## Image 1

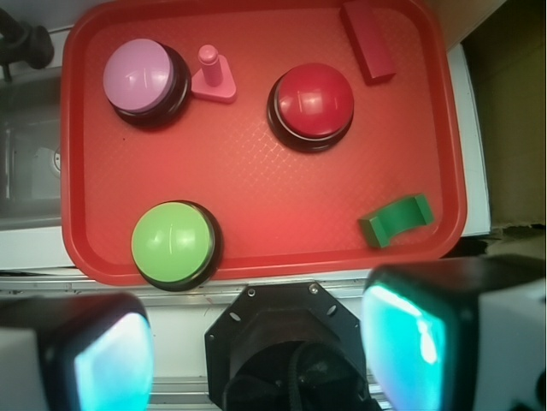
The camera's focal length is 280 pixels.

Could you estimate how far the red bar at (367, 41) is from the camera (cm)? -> Its depth is about 28.9 cm.
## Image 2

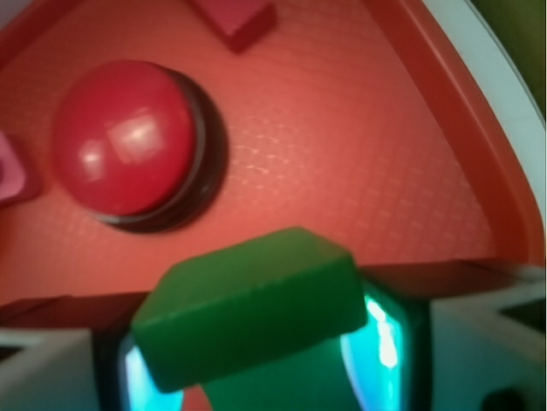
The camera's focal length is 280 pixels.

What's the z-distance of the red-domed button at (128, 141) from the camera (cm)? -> It's about 11.3 cm away.
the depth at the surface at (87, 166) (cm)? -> I'd estimate 11.6 cm.
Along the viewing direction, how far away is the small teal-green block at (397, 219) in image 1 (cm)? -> Estimated at 27.0 cm.
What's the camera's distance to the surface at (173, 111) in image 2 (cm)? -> Looks like 11.5 cm.
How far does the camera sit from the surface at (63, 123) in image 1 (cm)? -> That's 28.5 cm.
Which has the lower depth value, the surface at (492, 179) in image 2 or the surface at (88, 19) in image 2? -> The surface at (492, 179) in image 2 sits closer.
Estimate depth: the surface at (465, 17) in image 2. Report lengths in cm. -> Somewhere near 13.8 cm.
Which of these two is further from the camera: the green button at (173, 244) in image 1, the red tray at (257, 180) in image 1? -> The red tray sits farther back.
